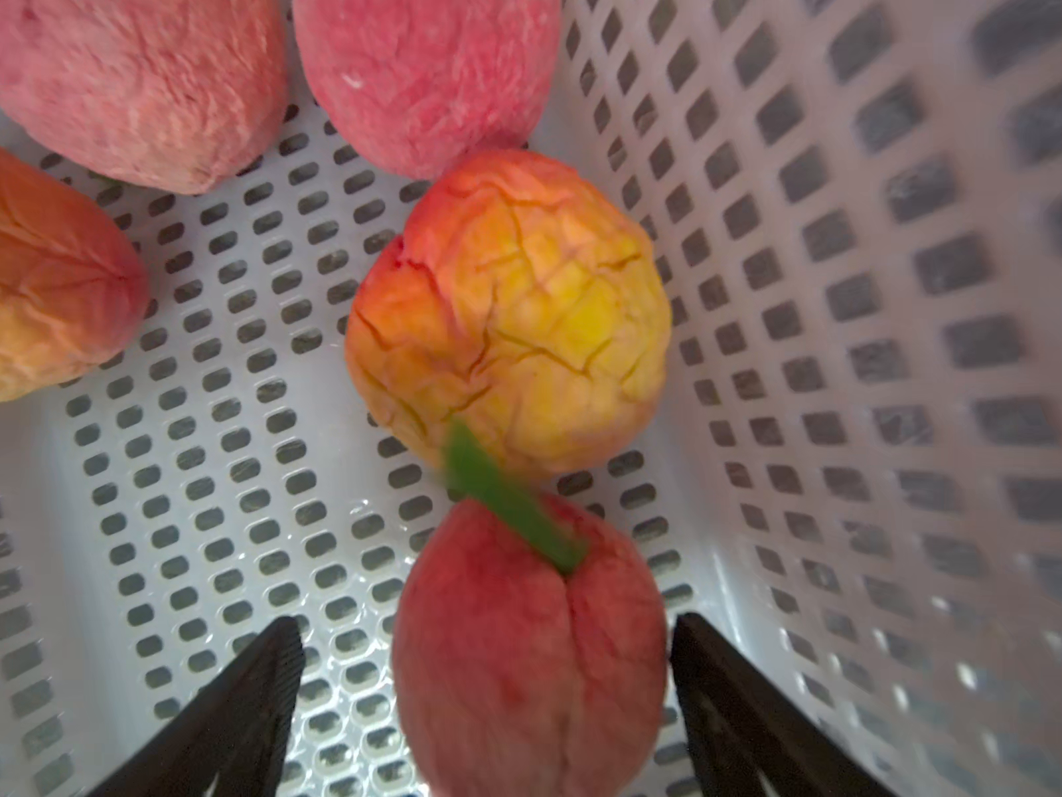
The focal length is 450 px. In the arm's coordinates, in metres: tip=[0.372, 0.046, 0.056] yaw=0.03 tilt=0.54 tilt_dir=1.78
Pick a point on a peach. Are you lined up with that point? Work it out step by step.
Peach: at (530, 649)
Spot straight below the gripper: (482, 645)
Error right in the picture ≈ 0.010 m
Error up in the picture ≈ 0.008 m
Picture right, in the arm's axes = (cos(yaw), sin(yaw)) = (cos(0.03), sin(0.03)) = (1.000, 0.030)
Picture up, in the arm's axes = (-sin(yaw), cos(yaw)) = (-0.030, 1.000)
Move = error right × picture right + error up × picture up = 0.010 × (1.000, 0.030) + 0.008 × (-0.030, 1.000) = (0.010, 0.008) m
Goal = tip + move = (0.372, 0.046) + (0.010, 0.008) = (0.382, 0.054) m
Distance to move = √(0.010² + 0.008²) = 0.013 m
Lined up (within 0.02 m)? 0.013 < 0.02, so yes
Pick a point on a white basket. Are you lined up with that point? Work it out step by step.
White basket: at (885, 346)
Spot straight below the gripper: (482, 645)
Error right in the picture ≈ 0.066 m
Error up in the picture ≈ 0.055 m
Picture right, in the arm's axes = (cos(yaw), sin(yaw)) = (cos(0.03), sin(0.03)) = (1.000, 0.030)
Picture up, in the arm's axes = (-sin(yaw), cos(yaw)) = (-0.030, 1.000)
Move = error right × picture right + error up × picture up = 0.066 × (1.000, 0.030) + 0.055 × (-0.030, 1.000) = (0.064, 0.057) m
Goal = tip + move = (0.372, 0.046) + (0.064, 0.057) = (0.436, 0.103) m
Distance to move = √(0.064² + 0.057²) = 0.086 m
Lined up (within 0.02 m)? 0.086 ≥ 0.02, so no
